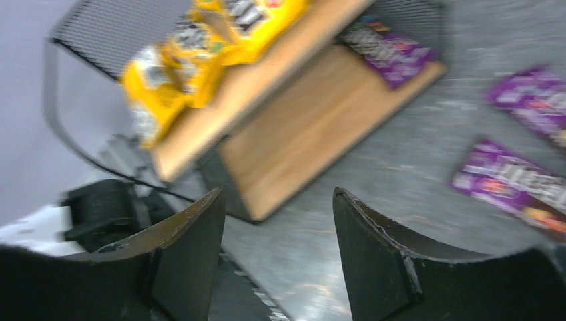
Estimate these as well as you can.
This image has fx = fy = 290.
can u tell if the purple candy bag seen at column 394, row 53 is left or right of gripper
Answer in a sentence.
Measured against the claw, the purple candy bag seen at column 394, row 53 lies right.
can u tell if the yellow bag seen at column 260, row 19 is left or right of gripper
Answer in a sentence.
Measured against the claw, the yellow bag seen at column 260, row 19 lies left.
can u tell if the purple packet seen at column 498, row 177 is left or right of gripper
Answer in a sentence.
Measured against the claw, the purple packet seen at column 498, row 177 lies right.
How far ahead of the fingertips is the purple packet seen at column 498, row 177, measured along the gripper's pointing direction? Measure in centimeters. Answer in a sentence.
Looking down the gripper's axis, the fingertips are behind the purple packet seen at column 498, row 177 by 7.2 cm.
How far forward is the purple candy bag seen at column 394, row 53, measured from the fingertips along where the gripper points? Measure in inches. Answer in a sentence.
Looking down the gripper's axis, the fingertips are behind the purple candy bag seen at column 394, row 53 by 8.8 in.
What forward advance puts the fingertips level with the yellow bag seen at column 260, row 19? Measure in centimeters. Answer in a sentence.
The forward offset of the yellow bag seen at column 260, row 19 from the gripper's fingertips along the tool axis is 14.4 cm.
